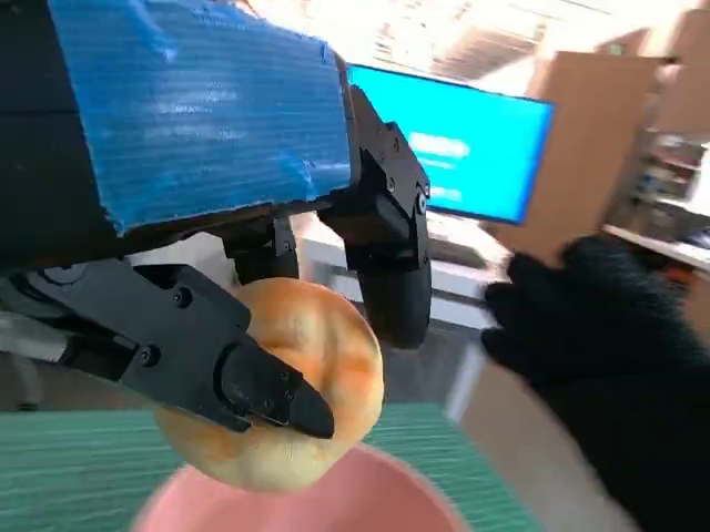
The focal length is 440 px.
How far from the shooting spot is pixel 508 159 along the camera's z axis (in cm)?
117.9

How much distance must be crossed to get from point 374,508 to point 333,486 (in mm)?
33

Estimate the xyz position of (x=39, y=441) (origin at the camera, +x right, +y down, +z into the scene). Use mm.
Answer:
(-266, 146, 364)

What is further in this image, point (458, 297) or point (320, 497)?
point (458, 297)

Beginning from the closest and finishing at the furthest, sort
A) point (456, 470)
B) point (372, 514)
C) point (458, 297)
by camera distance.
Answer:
point (372, 514)
point (456, 470)
point (458, 297)

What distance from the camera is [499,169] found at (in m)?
1.188

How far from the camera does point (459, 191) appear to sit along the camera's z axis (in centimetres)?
121.1

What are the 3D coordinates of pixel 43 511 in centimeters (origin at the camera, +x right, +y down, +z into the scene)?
(-22.3, 17.5, 31.0)

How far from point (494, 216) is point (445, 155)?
0.224 meters

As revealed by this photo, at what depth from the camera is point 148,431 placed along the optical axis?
1.333 ft

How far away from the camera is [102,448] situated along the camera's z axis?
1.228 feet

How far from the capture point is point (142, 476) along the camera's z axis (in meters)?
0.358

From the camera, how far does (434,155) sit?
46.45 inches

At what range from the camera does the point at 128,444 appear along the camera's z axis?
1.262ft

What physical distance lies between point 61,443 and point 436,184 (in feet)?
3.404

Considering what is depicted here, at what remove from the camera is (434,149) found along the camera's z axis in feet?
3.853

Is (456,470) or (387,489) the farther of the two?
(456,470)

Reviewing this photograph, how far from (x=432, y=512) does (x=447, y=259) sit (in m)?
0.936

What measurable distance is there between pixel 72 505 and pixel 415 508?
0.252 meters

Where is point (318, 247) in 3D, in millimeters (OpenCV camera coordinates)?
(-84, -51, 1056)

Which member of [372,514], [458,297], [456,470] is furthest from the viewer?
[458,297]

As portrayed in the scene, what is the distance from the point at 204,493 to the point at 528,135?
116.1 centimetres
